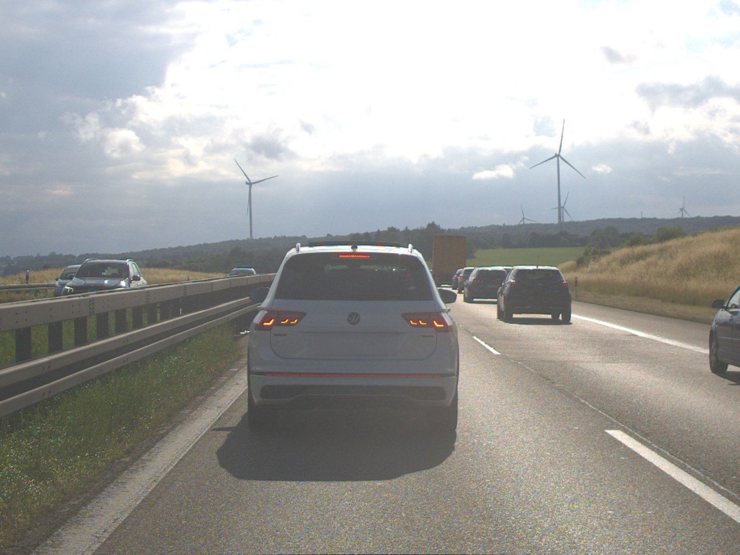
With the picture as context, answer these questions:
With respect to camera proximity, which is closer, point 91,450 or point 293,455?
point 91,450

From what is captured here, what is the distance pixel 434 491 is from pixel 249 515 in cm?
157

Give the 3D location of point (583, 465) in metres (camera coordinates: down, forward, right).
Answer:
(1.40, 11.90, 1.60)

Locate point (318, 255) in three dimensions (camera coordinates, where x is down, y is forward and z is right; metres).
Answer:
(-0.19, 13.27, -0.43)

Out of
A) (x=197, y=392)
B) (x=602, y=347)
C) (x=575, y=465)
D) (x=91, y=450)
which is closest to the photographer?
(x=91, y=450)

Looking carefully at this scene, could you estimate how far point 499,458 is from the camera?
1235 centimetres

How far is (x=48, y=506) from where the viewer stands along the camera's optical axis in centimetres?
953

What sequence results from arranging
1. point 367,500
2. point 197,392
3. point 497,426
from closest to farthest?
point 367,500 < point 497,426 < point 197,392

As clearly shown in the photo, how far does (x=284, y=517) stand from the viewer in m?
9.45

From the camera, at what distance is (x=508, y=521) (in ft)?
30.9

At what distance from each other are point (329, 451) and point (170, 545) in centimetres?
421

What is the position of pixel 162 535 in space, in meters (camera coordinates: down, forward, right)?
(1.41, 8.72, -1.14)

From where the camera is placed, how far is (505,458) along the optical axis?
485 inches

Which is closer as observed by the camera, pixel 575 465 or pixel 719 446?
pixel 575 465

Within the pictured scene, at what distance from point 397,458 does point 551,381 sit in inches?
335

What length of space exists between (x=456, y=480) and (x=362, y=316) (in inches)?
85.8

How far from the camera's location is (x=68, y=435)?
11220 mm

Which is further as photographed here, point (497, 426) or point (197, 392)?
point (197, 392)

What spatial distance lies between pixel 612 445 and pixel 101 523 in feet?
17.6

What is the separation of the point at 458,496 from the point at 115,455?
9.42 ft

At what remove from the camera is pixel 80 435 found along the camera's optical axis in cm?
1141

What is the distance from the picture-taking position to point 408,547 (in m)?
8.54

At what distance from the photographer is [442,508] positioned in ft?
32.6
